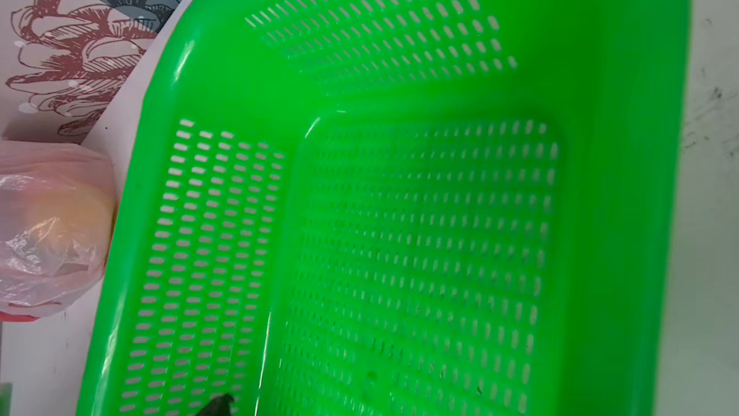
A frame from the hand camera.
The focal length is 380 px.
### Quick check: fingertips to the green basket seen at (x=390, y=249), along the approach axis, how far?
114 millimeters.

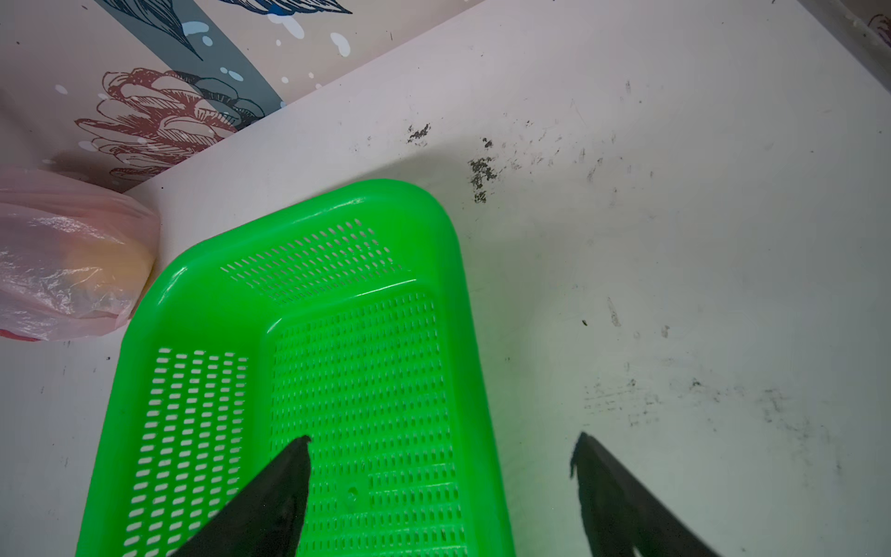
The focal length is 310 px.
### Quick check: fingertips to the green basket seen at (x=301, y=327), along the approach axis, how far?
193 millimeters.

